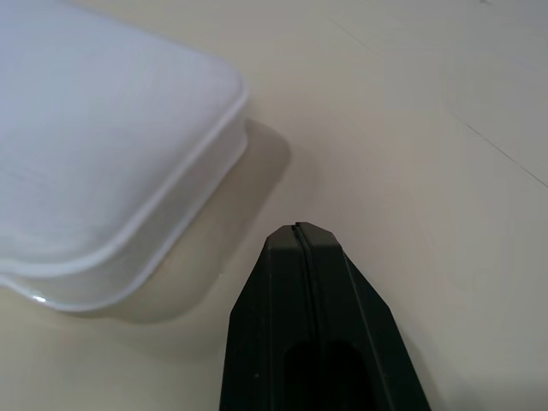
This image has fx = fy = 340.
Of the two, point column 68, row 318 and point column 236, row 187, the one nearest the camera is point column 68, row 318.
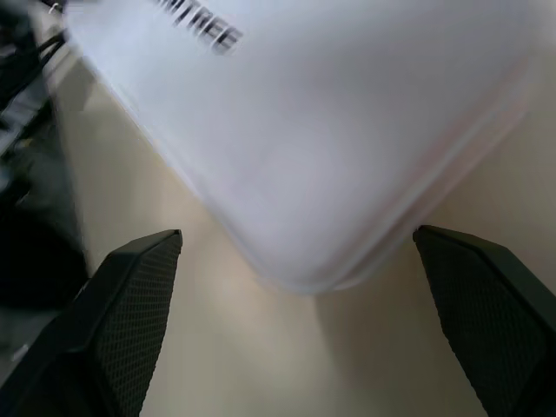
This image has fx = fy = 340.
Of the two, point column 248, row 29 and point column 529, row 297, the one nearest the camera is point column 529, row 297.
